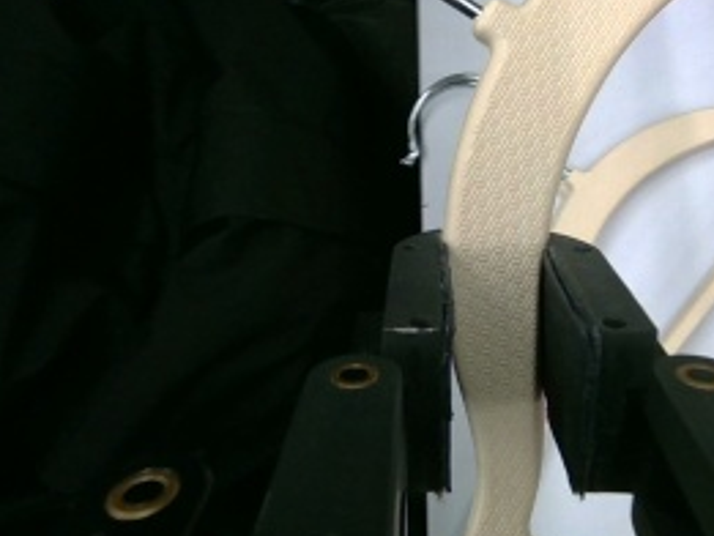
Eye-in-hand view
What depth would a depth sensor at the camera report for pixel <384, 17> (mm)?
353
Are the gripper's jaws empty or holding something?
Holding something
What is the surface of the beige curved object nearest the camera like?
It has a fine, woven-looking raised texture.
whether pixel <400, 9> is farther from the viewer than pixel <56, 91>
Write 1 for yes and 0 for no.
1
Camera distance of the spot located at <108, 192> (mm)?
335
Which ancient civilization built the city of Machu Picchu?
The Inca civilization built Machu Picchu.
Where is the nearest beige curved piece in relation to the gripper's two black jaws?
It is between the two black jaws.
